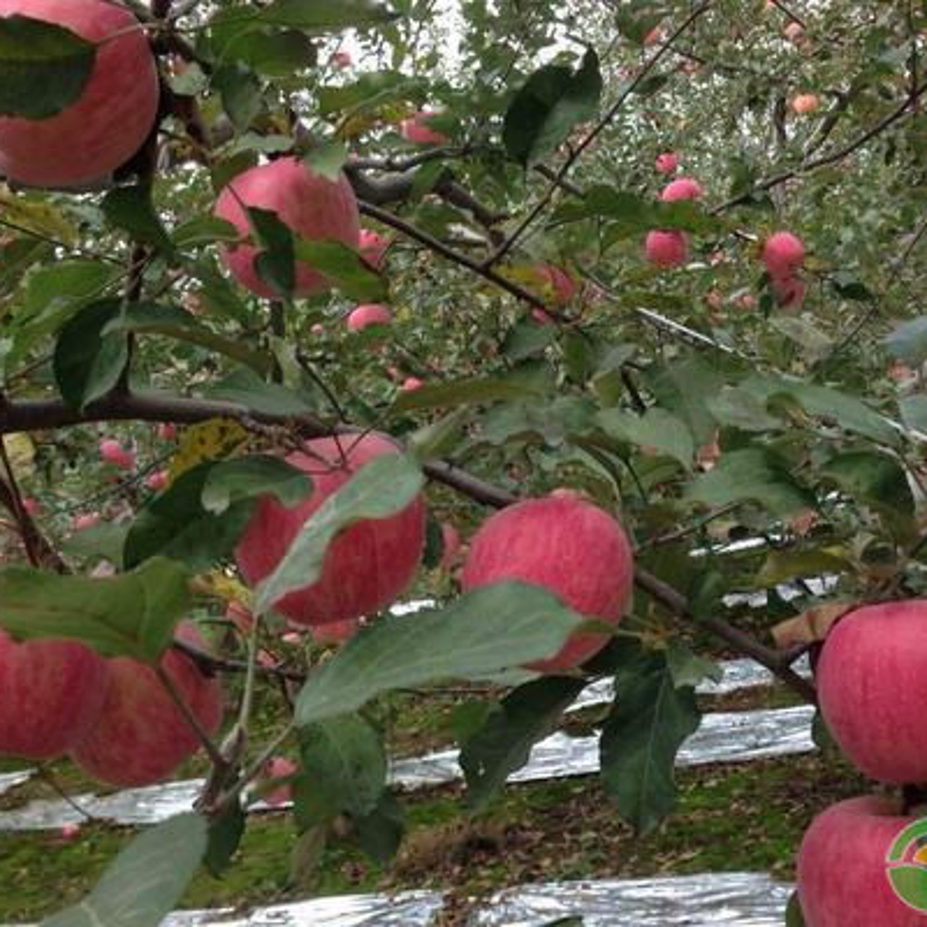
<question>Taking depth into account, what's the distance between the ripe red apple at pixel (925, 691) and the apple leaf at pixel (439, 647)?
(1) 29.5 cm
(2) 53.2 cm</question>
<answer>(1) 29.5 cm</answer>
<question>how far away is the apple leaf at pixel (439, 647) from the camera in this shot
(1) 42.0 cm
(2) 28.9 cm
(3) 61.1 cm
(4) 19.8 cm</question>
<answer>(3) 61.1 cm</answer>
